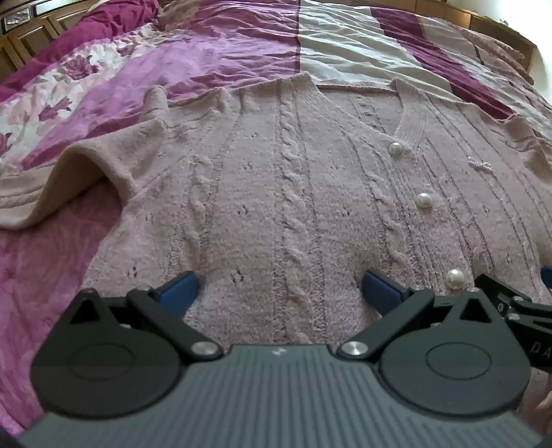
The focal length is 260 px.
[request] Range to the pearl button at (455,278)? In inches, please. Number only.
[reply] 5.1
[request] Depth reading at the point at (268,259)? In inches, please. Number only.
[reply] 5.8
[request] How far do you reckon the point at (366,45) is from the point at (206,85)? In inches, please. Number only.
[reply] 16.8
